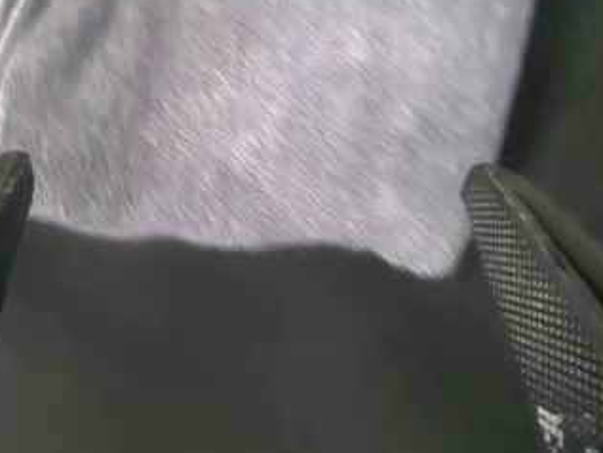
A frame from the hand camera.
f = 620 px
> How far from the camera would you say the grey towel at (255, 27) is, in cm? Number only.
21.5
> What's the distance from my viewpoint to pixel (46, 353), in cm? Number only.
28.6
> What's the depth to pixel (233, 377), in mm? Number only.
265
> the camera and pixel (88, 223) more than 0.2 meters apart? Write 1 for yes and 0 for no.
1
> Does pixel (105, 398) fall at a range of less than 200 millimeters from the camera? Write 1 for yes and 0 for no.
0
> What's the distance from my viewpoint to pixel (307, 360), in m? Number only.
0.255
